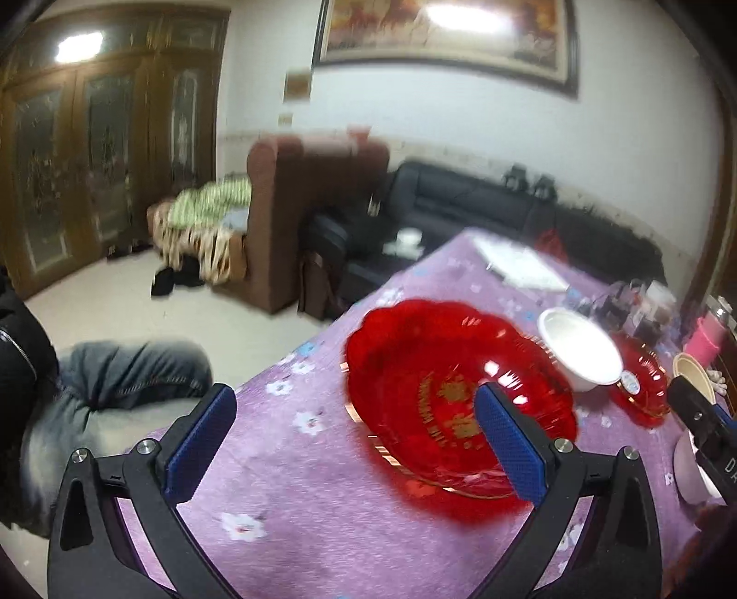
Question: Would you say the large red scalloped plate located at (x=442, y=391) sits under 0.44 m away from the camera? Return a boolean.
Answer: True

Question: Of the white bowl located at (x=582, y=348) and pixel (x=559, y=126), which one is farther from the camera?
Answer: Pixel (x=559, y=126).

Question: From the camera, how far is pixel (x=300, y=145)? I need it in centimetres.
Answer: ~109.5 cm.

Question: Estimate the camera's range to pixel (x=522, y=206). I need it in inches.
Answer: ~49.0 in.

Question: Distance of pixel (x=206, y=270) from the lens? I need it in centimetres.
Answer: ~156.4 cm.

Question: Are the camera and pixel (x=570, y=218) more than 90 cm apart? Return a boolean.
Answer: True

